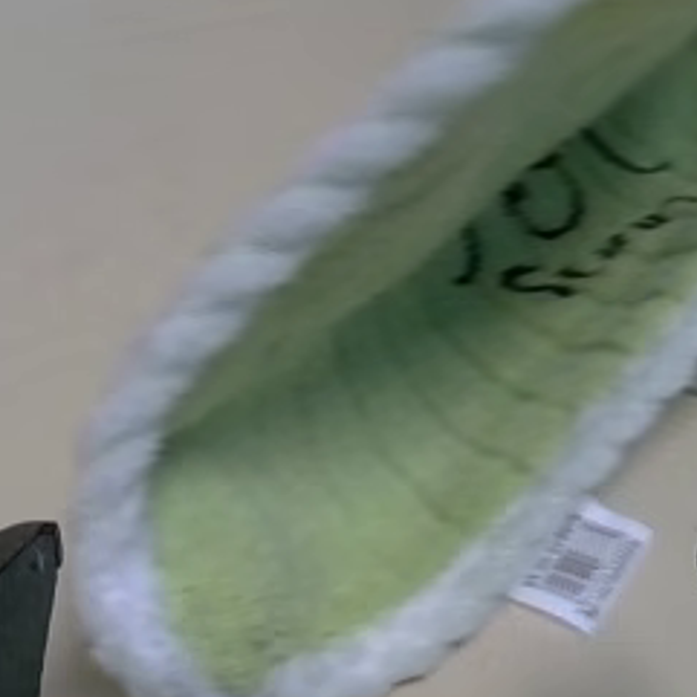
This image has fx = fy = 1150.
distance camera to the small white tag: 19.2 centimetres
object width the small white tag: 1.4 centimetres
the towel depth estimate: 24.8 centimetres
